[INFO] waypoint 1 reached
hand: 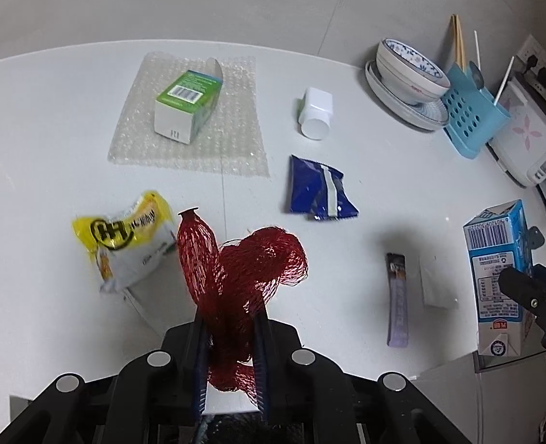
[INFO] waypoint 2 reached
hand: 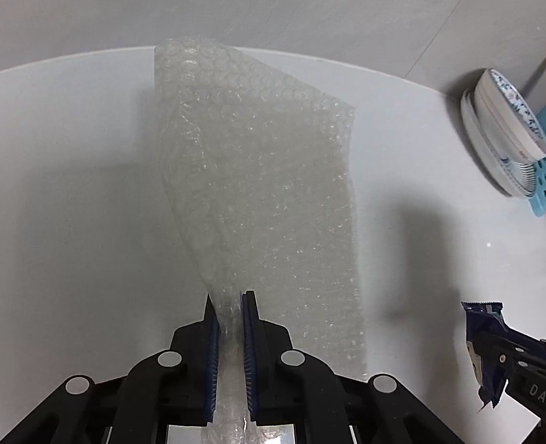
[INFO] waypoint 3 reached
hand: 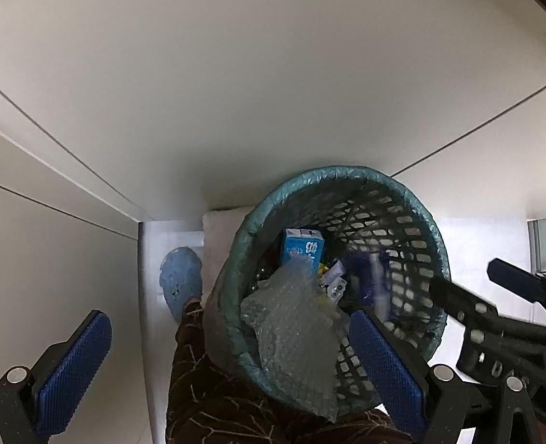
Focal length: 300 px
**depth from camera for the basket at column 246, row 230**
28.3 cm

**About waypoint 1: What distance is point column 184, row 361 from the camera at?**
7.2 cm

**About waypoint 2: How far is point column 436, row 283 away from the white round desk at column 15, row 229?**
35.3 cm

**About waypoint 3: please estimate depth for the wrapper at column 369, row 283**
46.3 cm

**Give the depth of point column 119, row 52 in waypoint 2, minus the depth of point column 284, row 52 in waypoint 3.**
9.7 cm

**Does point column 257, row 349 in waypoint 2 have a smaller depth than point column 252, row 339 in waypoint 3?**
yep

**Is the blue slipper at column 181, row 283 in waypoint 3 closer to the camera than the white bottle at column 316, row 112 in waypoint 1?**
nope

